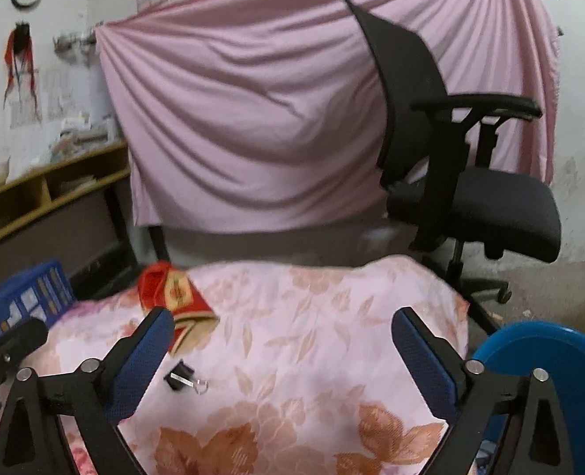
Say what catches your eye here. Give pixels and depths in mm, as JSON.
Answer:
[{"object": "black office chair", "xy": [459, 167], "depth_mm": 375}, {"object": "clip", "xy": [183, 379], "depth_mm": 186}, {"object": "red packet", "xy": [177, 299], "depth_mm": 254}]

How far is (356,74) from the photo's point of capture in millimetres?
775

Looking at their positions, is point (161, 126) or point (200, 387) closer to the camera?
point (200, 387)

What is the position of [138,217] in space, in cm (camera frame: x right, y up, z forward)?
(-72.3, 9.2, 112.2)

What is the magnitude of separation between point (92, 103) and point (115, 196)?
1.836 feet

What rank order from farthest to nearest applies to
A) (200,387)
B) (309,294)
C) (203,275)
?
(203,275)
(309,294)
(200,387)

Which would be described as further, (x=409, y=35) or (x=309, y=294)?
(x=409, y=35)

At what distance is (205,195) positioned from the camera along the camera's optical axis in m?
1.043

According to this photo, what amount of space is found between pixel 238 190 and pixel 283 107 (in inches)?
14.06

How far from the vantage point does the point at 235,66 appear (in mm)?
823

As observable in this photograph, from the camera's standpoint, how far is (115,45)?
79.7 cm

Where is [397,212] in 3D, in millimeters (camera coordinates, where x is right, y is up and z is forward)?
(232, 53, 567)

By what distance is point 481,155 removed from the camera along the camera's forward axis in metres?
0.715

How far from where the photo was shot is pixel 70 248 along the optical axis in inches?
39.94

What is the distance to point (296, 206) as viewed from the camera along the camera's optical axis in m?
1.010

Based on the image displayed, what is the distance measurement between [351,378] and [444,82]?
919 mm

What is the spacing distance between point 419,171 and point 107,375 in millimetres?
948

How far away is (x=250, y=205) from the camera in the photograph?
1034 millimetres
